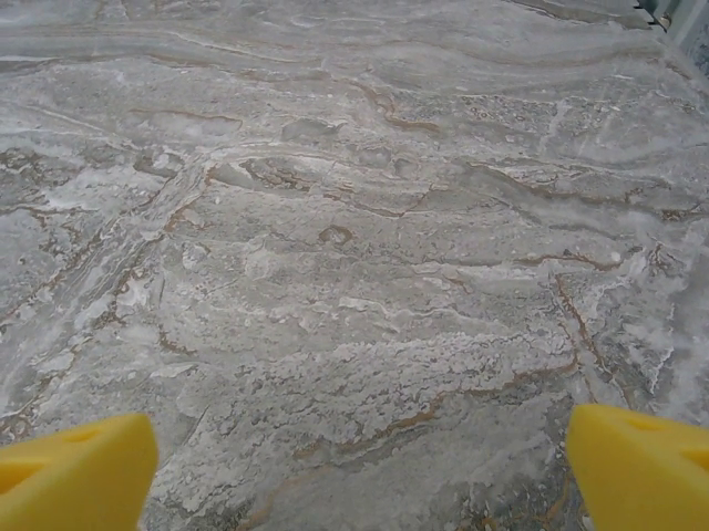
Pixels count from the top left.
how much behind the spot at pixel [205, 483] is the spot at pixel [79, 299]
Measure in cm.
About 3.9 centimeters
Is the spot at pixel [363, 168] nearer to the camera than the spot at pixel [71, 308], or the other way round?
The spot at pixel [71, 308]
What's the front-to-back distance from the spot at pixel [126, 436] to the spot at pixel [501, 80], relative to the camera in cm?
About 19.0 centimeters
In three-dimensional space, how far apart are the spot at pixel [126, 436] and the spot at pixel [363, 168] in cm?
About 16.9 centimeters
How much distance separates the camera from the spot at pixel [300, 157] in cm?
About 22.7 centimeters
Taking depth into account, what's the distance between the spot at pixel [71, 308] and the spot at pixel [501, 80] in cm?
About 26.7 centimeters
